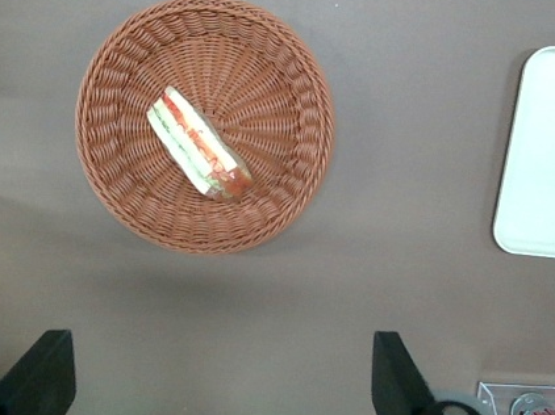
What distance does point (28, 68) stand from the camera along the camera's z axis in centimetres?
59.9

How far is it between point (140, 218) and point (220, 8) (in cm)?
25.8

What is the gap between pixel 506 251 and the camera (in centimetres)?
67.7

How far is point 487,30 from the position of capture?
620mm

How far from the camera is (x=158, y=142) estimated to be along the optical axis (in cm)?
61.0

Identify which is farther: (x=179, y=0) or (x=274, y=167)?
(x=274, y=167)

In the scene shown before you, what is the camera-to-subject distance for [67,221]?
0.640m

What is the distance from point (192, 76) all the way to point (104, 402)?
44.9cm

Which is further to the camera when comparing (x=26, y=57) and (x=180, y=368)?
(x=180, y=368)

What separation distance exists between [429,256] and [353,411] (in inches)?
9.41

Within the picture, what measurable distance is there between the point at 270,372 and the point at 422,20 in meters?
0.495

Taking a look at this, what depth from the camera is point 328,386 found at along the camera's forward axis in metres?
0.708

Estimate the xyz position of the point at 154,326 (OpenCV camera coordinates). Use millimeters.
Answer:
(-162, 156, 676)

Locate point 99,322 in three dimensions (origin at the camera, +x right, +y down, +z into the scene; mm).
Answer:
(-234, 150, 671)

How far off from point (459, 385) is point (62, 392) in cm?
68.0

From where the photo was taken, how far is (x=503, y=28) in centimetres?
62.0

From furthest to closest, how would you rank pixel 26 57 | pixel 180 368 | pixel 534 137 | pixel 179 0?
pixel 180 368 → pixel 534 137 → pixel 26 57 → pixel 179 0

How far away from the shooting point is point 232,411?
27.87 inches

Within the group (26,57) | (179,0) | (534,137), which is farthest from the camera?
(534,137)

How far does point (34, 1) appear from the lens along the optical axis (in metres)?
0.583

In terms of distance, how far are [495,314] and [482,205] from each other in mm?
152

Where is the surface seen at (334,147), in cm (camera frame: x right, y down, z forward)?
(7.1, -7.6, 64.0)

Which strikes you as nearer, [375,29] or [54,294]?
[375,29]
